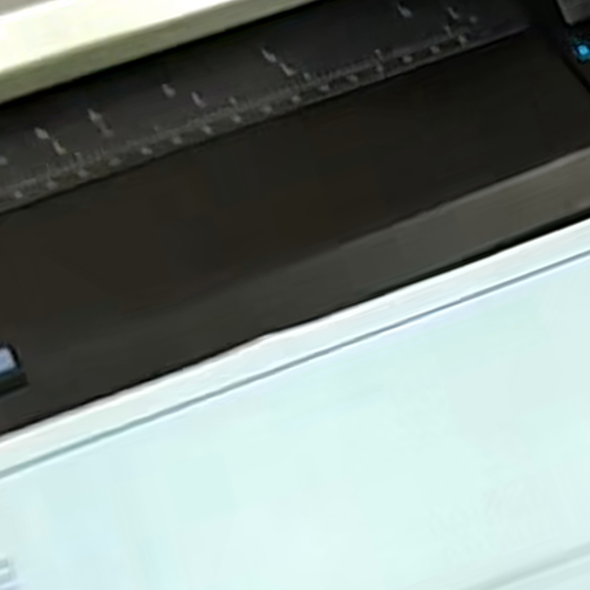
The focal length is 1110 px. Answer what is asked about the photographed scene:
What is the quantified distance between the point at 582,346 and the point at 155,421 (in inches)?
4.80

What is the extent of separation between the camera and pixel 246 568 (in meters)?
0.30

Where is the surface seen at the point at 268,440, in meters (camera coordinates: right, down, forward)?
(-0.007, 0.040, 0.309)

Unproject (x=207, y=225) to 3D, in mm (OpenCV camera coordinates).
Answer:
(-62, -51, 802)

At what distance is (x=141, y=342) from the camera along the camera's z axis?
774 millimetres

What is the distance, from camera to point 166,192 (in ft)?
2.70

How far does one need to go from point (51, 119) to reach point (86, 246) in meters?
0.13

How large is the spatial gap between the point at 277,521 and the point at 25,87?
2.216 ft

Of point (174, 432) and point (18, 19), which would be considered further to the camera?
point (18, 19)

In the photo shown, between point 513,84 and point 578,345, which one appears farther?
point 513,84

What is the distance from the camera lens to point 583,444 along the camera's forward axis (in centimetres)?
30.8

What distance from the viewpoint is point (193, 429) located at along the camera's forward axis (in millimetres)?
310

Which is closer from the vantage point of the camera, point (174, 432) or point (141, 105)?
point (174, 432)

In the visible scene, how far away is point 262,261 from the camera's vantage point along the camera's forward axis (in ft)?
2.60

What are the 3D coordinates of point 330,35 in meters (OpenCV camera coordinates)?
(0.030, -0.219, 0.922)

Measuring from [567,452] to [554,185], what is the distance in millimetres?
549

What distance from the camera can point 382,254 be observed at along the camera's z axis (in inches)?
31.27

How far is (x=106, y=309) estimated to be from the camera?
2.585 feet

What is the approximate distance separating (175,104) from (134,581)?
0.63 m

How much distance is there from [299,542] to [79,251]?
53.9cm

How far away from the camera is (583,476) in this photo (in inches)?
12.04
